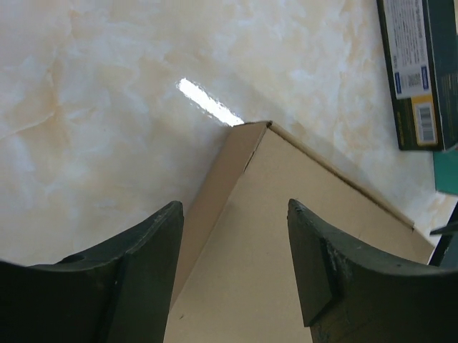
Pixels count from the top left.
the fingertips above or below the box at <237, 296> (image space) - above
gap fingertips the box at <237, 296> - 3.0 inches
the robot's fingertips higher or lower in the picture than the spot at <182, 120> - lower
